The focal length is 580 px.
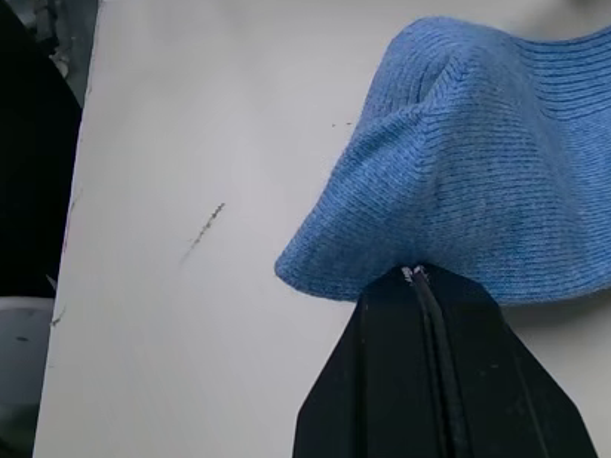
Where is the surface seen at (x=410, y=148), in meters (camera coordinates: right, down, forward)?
(0.017, -0.013, 0.090)

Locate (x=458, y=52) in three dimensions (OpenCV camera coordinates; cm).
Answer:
(2.7, -3.2, 10.1)

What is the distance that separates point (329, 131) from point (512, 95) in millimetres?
70

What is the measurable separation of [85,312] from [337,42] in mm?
113

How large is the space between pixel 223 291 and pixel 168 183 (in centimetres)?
4.6

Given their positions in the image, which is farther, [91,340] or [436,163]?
[91,340]

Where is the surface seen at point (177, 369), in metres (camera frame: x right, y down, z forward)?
(-0.029, 0.032, 0.136)

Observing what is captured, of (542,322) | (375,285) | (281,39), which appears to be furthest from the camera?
(281,39)

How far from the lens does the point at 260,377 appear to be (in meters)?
0.13

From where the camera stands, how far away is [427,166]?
90 mm

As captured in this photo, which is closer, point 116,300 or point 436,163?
point 436,163

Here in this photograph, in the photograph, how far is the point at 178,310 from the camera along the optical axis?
0.479ft

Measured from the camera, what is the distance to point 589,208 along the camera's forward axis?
11.6 cm

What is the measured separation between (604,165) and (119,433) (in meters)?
0.12

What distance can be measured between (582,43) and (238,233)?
0.344ft

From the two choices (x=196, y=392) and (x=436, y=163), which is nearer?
(x=436, y=163)

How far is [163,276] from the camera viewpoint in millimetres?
154

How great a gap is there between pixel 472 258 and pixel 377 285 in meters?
0.02

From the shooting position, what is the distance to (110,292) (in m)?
0.16

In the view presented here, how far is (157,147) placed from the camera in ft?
0.61

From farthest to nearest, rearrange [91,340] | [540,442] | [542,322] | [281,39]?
1. [281,39]
2. [91,340]
3. [542,322]
4. [540,442]

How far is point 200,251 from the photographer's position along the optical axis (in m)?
0.16

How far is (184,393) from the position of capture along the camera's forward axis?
0.13m
